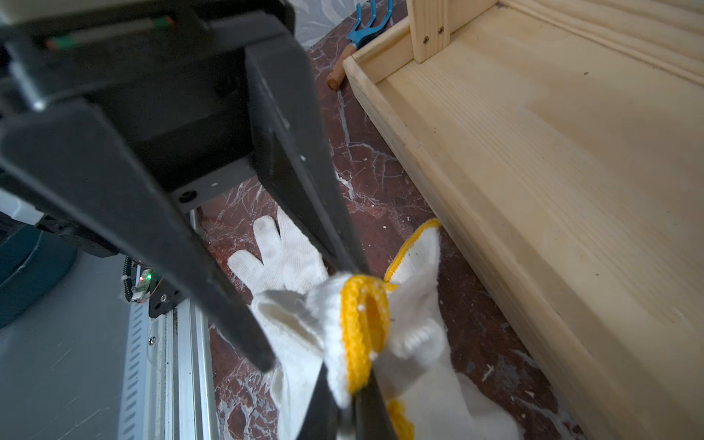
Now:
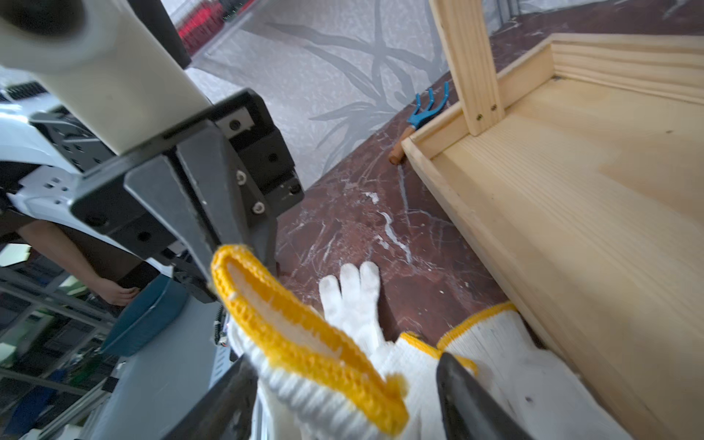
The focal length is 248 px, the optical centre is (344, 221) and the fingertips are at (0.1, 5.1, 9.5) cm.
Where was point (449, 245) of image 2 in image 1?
[392, 180]
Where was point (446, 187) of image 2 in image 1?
[394, 117]
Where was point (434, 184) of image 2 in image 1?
[380, 113]
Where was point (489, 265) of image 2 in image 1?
[430, 199]
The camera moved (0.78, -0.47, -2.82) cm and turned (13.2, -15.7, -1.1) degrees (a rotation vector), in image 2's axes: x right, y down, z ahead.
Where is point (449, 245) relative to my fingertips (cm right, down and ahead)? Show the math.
Match in image 1: (392, 180)
Lens distortion: small
With the camera's turn undone = (392, 180) rotated by (-13.2, 15.7, 1.1) degrees = (468, 238)
Parallax in x = 468 − 449 = 19 px
Pixels from centre = 468 − 344 = 124 px
Depth = (focal length × move right − pixels from centre × move ahead) / parallax = (248 × 0.78 − 124 × (-2.82)) / 19 = (193.44 − (-349.68)) / 19 = 543.12 / 19 = 28.6 cm
Right of the camera ≈ 12.2 cm
Down from the camera ≈ 2.6 cm
Offset = (right, down, depth) − fingertips = (12.2, 2.6, 28.6) − (0.1, 5.1, 9.5) = (12.1, -2.5, 19.1) cm
Between the fingers? no
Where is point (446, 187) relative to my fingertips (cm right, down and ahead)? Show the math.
Match in image 1: (394, 117)
Lens distortion: small
With the camera's turn undone = (394, 117) rotated by (-13.2, 15.7, 1.1) degrees = (466, 175)
Parallax in x = 466 − 446 = 20 px
Pixels from centre = 466 − 344 = 122 px
Depth = (focal length × move right − pixels from centre × move ahead) / parallax = (248 × 0.78 − 122 × (-2.82)) / 20 = (193.44 − (-344.04)) / 20 = 537.48 / 20 = 26.9 cm
Right of the camera ≈ 11.2 cm
Down from the camera ≈ -3.4 cm
Offset = (right, down, depth) − fingertips = (11.2, -3.4, 26.9) − (0.1, 5.1, 9.5) = (11.1, -8.5, 17.4) cm
Between the fingers? no
